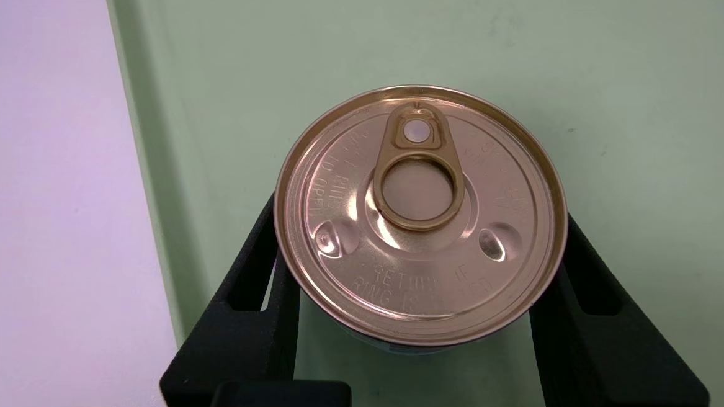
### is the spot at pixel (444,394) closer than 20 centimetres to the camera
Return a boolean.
True

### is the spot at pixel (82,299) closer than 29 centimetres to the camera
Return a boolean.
True

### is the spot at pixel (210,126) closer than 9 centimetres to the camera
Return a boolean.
False

